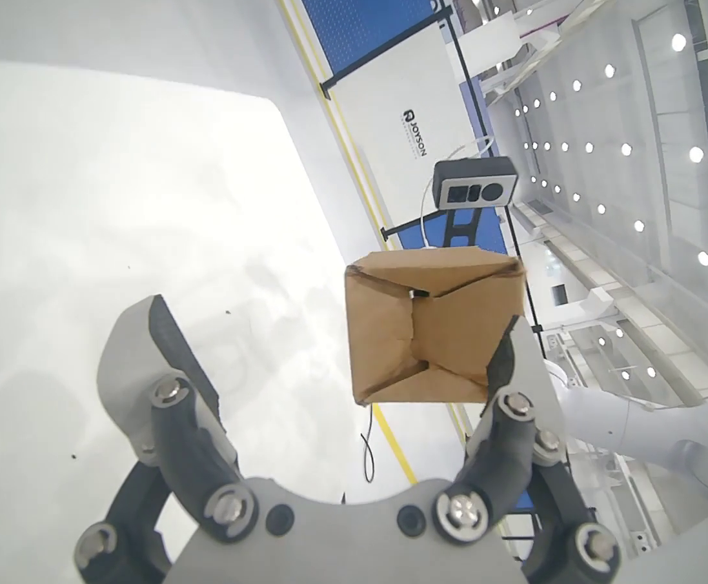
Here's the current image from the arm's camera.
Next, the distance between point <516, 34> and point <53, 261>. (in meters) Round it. 5.7 m
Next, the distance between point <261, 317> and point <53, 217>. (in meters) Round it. 0.2 m
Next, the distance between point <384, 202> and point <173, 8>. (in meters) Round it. 2.0 m
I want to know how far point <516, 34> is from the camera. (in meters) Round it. 4.0 m
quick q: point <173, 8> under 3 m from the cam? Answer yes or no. Yes
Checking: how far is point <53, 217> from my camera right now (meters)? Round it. 0.2 m
